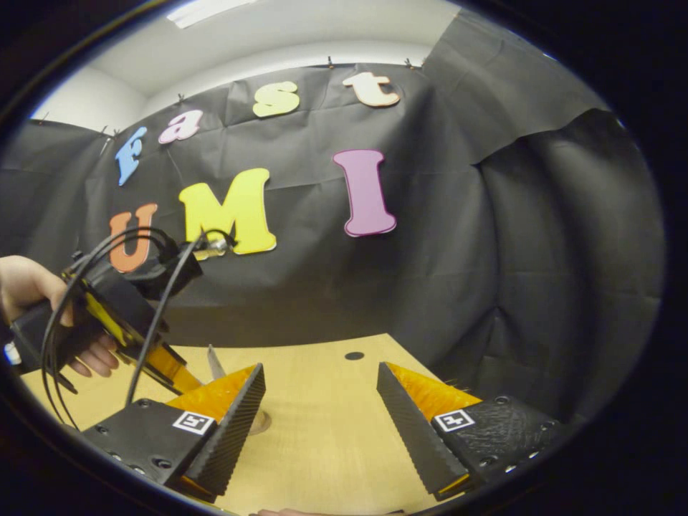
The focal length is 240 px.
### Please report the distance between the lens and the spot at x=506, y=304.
0.587 m

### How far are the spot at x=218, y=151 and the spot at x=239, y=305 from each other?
0.652 m

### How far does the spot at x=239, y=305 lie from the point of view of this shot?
0.639 m

